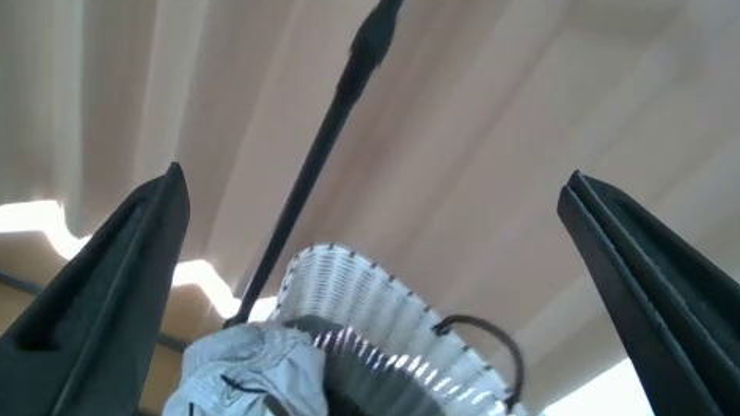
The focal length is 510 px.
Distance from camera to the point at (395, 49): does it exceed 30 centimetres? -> Yes
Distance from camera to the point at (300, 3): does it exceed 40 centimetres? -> Yes
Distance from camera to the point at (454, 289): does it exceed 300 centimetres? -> No
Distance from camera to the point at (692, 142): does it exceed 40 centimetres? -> Yes
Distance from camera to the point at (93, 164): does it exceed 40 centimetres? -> Yes
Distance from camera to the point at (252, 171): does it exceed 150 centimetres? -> No
